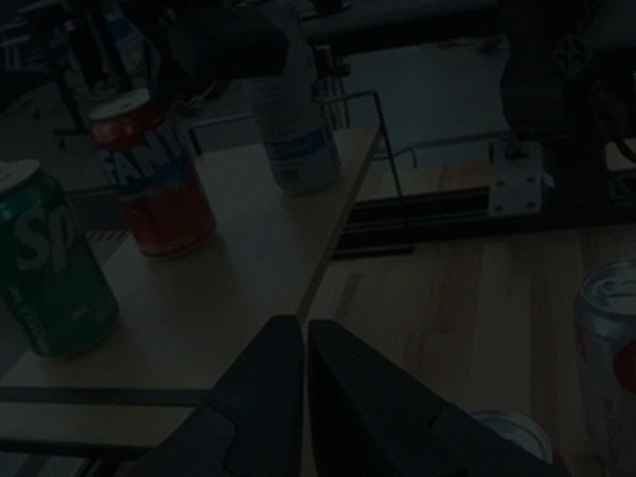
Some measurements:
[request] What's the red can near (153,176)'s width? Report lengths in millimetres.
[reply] 62 mm
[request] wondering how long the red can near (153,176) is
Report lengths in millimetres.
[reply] 128 mm
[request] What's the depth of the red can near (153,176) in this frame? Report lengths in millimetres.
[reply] 498 mm
